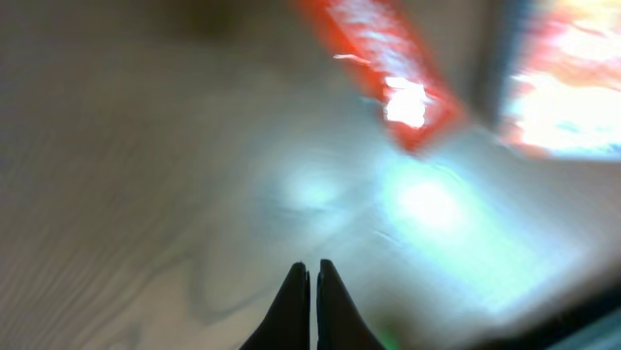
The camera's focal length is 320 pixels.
proximity winner the spot at (19, 208) vs the spot at (372, 47) - The spot at (372, 47).
farther from lens, the spot at (57, 250) or the spot at (203, 152) - The spot at (57, 250).
the spot at (94, 229) camera depth - 185 mm.
